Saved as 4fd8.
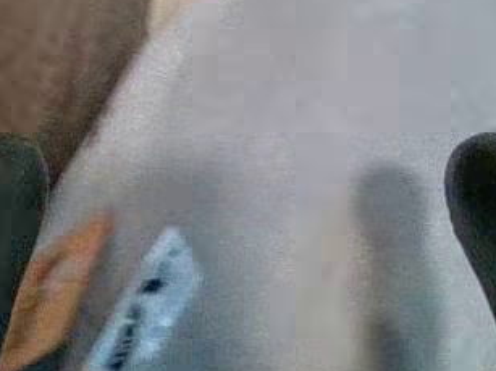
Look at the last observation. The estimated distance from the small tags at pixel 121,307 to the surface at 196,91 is 0.05 m.
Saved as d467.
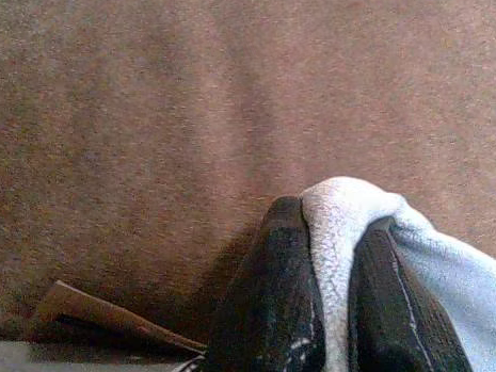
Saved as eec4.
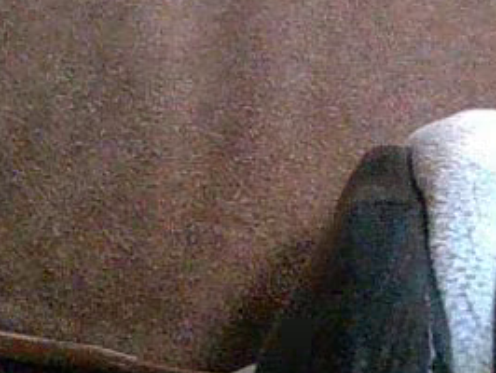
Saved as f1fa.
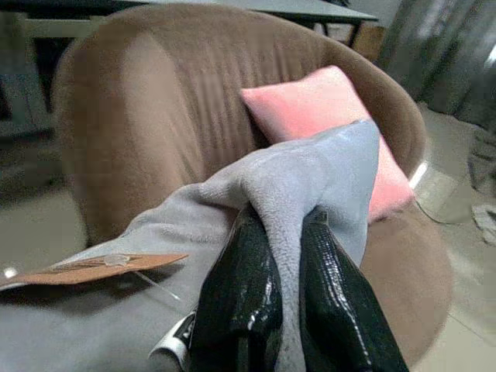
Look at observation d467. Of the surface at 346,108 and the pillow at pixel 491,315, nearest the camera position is the pillow at pixel 491,315.
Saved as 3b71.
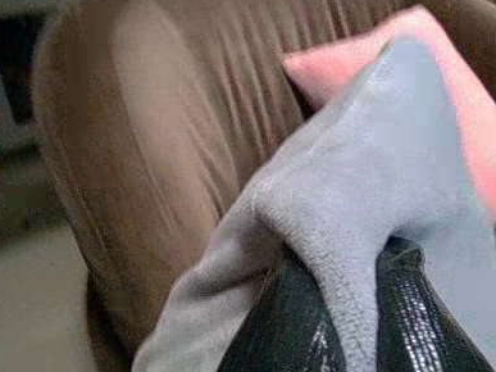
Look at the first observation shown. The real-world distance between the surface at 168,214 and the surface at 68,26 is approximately 0.05 m.
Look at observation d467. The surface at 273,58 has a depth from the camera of 0.13 m.
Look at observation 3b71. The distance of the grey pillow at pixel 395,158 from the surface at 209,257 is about 0.05 m.
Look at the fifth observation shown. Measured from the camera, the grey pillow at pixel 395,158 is 0.11 m away.
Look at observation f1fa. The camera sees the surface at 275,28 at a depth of 0.77 m.
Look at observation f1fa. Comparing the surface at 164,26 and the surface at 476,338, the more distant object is the surface at 476,338.
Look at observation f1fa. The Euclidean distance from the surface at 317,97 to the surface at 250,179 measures 0.65 m.
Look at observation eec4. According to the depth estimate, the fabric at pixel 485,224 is 0.07 m from the camera.
